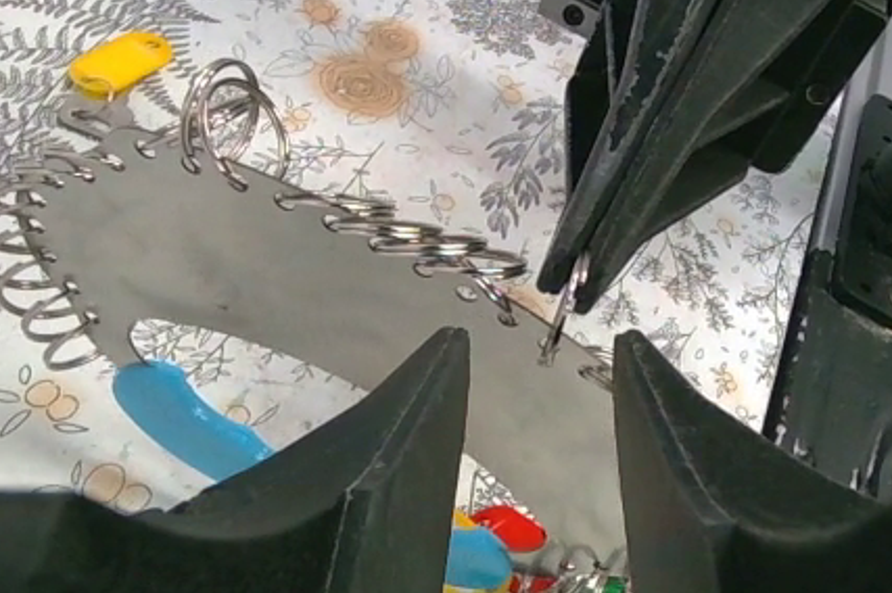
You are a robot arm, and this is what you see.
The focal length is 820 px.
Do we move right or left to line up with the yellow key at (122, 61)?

left

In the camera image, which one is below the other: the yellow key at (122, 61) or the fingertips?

the fingertips

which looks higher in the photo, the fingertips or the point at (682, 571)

the fingertips

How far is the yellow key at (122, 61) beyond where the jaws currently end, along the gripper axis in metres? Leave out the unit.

0.195

